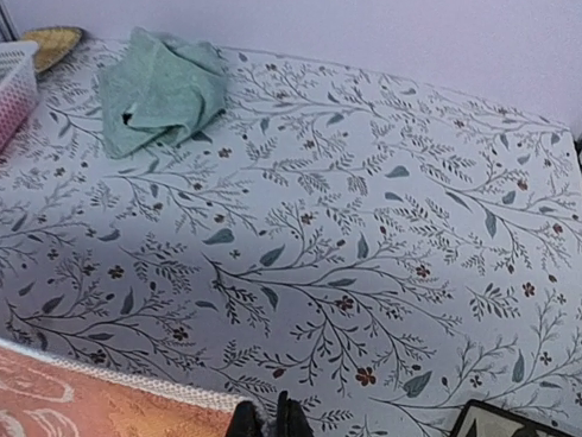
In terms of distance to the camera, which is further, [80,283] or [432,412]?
[80,283]

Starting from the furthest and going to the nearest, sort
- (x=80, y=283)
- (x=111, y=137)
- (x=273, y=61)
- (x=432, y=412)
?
(x=273, y=61)
(x=111, y=137)
(x=80, y=283)
(x=432, y=412)

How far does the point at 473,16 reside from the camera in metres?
0.469

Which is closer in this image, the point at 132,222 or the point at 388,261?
the point at 388,261

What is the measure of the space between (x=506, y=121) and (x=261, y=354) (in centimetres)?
47.6

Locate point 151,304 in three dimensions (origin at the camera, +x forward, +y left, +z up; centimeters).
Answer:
(38.8, 14.1, -8.8)

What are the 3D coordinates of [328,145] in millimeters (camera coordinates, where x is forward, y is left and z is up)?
(507, -48, 92)

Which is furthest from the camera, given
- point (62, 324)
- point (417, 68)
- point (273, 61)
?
point (273, 61)

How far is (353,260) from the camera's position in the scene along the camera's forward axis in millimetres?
415

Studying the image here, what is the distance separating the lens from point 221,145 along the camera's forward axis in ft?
1.674

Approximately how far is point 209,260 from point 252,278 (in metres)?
0.051

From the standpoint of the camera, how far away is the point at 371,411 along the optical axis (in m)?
0.329

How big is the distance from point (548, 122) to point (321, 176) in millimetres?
389

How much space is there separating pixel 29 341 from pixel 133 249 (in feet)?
0.521

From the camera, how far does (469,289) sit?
1.289ft

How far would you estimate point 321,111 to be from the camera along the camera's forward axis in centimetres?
54.5

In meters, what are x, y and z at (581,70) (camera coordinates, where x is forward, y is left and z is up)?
(0.461, -0.429, 0.211)

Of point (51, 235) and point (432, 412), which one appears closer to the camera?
point (432, 412)

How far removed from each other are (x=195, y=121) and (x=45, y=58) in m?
0.444

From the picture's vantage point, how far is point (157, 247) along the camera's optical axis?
426mm

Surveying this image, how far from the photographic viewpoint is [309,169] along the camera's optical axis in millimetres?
485

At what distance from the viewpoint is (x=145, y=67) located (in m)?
0.594

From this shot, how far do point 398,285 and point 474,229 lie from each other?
0.121 metres
